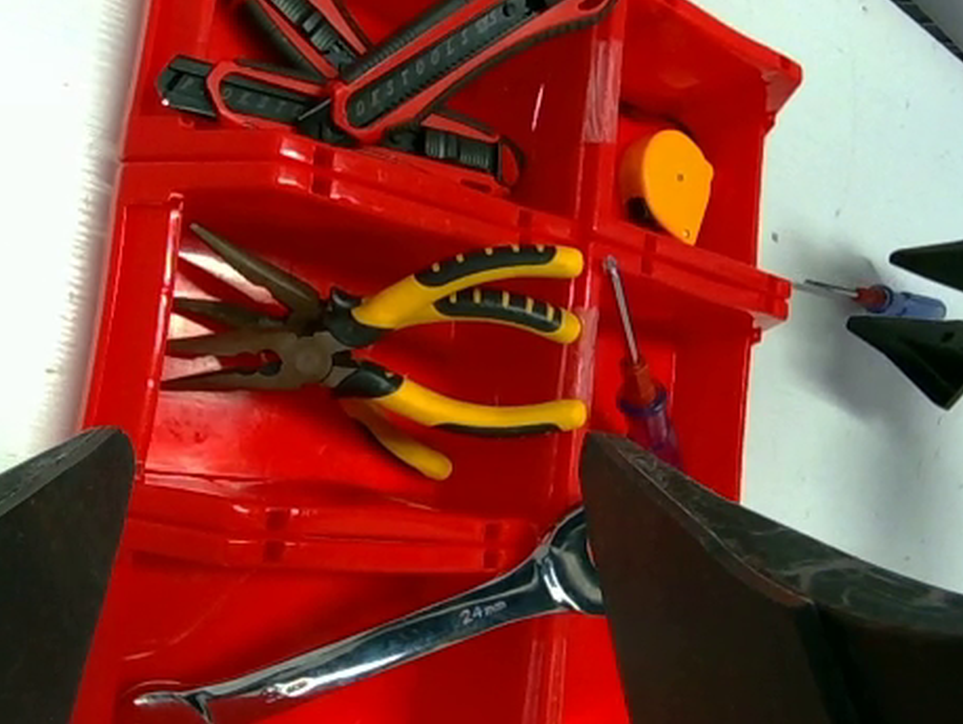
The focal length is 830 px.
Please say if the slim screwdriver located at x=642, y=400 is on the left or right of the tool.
right
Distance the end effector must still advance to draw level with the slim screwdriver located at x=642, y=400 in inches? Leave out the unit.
5.8
